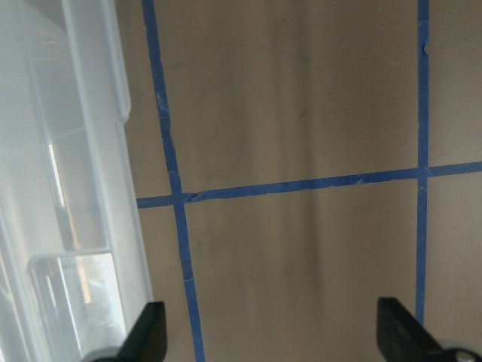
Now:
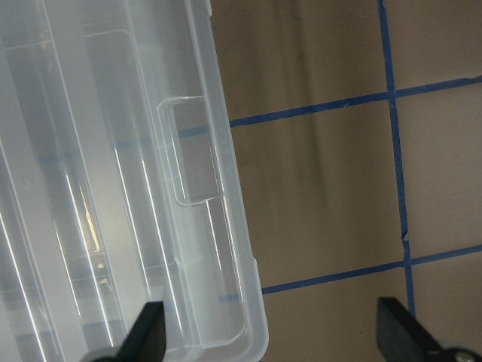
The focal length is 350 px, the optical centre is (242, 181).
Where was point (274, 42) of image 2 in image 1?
[268, 91]
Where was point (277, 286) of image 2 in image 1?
out of view
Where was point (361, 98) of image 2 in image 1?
[380, 174]
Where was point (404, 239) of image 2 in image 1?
hidden
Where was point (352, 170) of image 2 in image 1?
[359, 266]
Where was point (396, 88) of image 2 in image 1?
[430, 165]
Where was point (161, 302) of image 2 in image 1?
on the gripper
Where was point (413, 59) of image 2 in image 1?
[458, 127]
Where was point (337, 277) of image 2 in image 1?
out of view
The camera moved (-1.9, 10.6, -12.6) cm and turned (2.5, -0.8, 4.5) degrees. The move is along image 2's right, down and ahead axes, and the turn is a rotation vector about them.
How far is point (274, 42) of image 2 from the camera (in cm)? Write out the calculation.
Match in image 1: (268, 91)
Lens distortion: small
Without the rotation = (268, 91) rotated by (-2.5, 0.8, -4.5) degrees = (266, 105)
Shift in y = 105 - 42 = 63 px
Pixels from centre = 105 - 181 = -76 px
Depth = (focal length × move down - pixels from centre × move ahead) / shift = (350 × 10.6 - (-76) × (-12.6)) / 63 = (3710 - 957.6) / 63 = 2752.4 / 63 = 43.7 cm
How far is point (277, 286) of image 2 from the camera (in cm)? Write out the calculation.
Match in image 1: out of view, so can't triangulate
Depth by eye ≈ 50.2 cm
